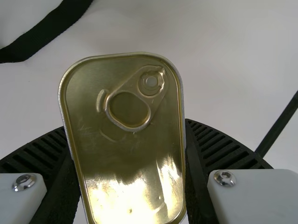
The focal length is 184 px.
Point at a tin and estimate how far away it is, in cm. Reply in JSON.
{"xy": [126, 140], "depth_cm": 8.7}
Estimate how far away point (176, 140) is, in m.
0.090
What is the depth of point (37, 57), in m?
0.218
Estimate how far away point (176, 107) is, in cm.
8.8
